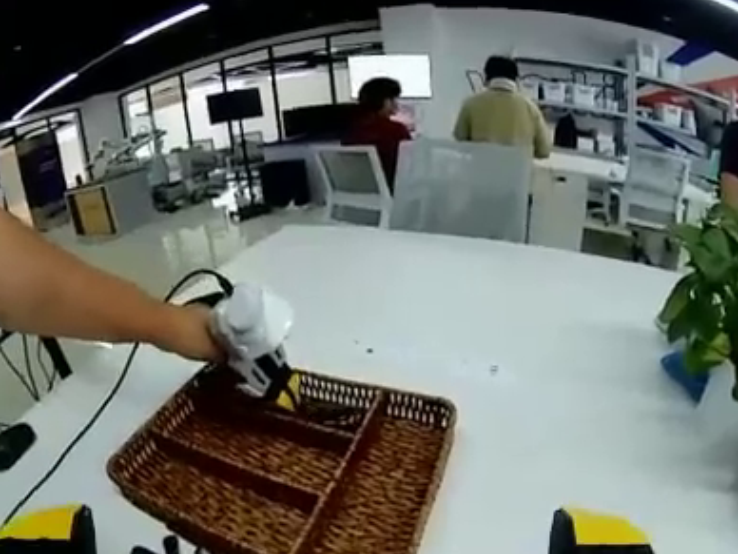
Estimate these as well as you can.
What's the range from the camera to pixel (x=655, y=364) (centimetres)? about 56.2 centimetres
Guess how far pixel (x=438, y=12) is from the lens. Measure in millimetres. about 4610 millimetres
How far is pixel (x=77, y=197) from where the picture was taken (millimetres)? about 4392 millimetres
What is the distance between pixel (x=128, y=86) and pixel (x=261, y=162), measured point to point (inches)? about 130.7 inches
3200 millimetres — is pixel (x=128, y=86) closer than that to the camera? no
